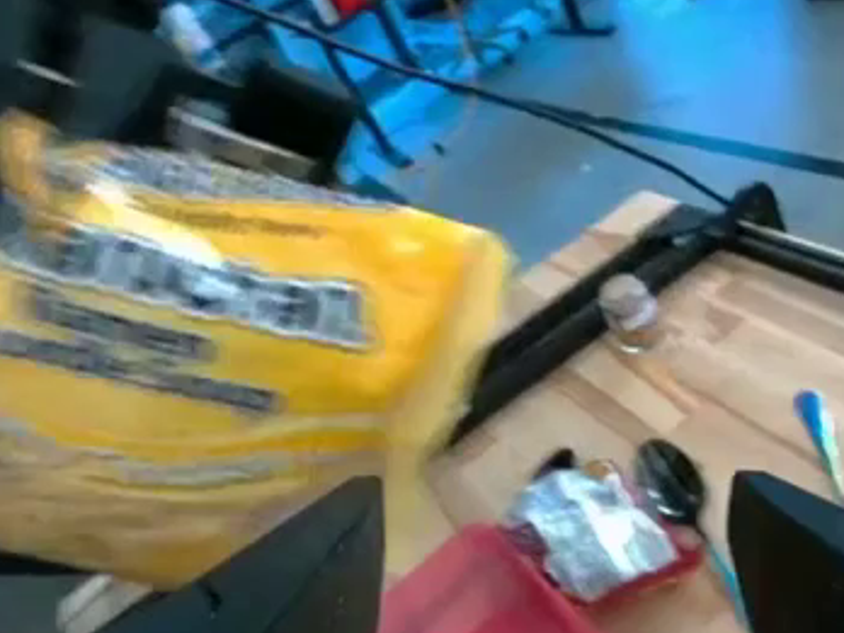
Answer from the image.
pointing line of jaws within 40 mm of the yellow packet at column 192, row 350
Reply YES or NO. NO
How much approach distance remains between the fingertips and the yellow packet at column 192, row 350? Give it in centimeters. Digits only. 7.0
